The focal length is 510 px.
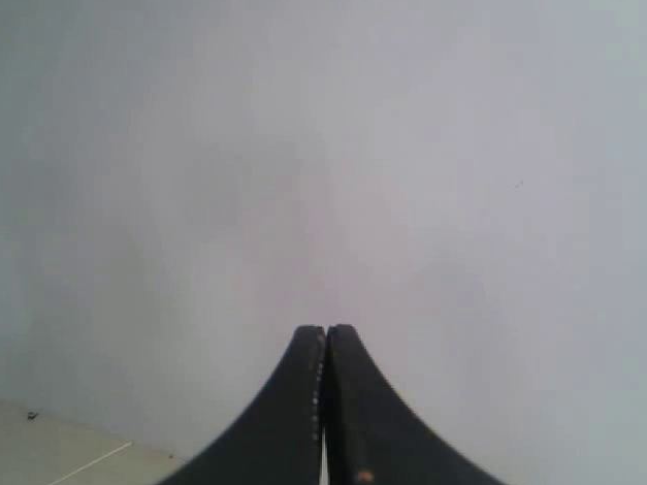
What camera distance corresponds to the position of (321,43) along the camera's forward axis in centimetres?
64.0

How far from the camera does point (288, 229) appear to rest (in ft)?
2.421

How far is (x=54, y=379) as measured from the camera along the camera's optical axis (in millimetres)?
1114

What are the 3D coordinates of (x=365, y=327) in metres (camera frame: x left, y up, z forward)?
(-0.060, -0.120, 0.724)

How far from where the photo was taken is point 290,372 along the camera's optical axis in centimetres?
9.3

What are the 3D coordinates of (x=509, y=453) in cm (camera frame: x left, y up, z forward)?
(-24.2, -27.4, 68.1)

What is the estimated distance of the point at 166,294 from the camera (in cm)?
88.7

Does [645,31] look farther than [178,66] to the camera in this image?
No

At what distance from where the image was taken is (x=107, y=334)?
989 millimetres

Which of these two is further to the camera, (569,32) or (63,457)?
(63,457)

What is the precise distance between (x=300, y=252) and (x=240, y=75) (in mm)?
263

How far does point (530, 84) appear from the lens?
54.7 centimetres

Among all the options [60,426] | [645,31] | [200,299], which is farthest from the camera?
[60,426]

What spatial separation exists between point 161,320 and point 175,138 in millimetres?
327

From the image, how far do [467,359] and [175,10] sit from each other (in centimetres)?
63.2

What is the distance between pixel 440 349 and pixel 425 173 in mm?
235

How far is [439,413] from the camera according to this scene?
709 millimetres

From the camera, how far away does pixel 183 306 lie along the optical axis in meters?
0.876

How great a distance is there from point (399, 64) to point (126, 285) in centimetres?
62.4

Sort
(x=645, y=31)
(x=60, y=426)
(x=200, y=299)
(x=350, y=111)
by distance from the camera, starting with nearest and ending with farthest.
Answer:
1. (x=645, y=31)
2. (x=350, y=111)
3. (x=200, y=299)
4. (x=60, y=426)

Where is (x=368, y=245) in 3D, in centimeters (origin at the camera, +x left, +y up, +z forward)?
(-6.1, -0.3, 68.7)

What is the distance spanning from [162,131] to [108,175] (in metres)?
0.152

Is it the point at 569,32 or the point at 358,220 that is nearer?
the point at 569,32
